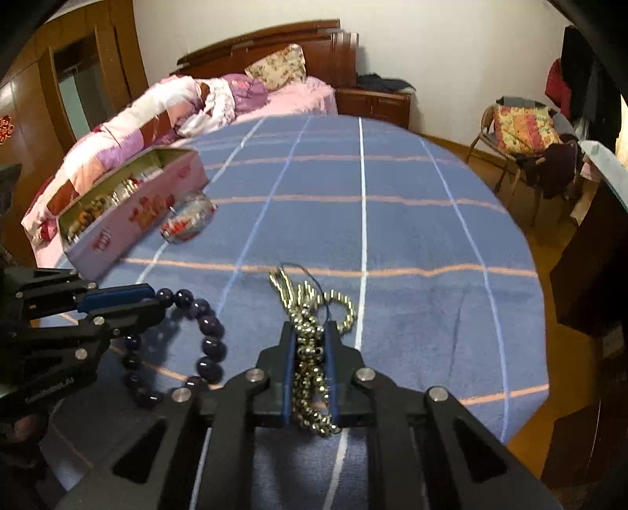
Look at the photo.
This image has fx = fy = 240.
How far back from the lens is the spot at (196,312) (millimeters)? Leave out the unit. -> 143
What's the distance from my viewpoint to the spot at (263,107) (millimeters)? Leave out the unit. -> 1081
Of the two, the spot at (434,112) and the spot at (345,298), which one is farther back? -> spot at (434,112)
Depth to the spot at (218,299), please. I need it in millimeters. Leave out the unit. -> 156
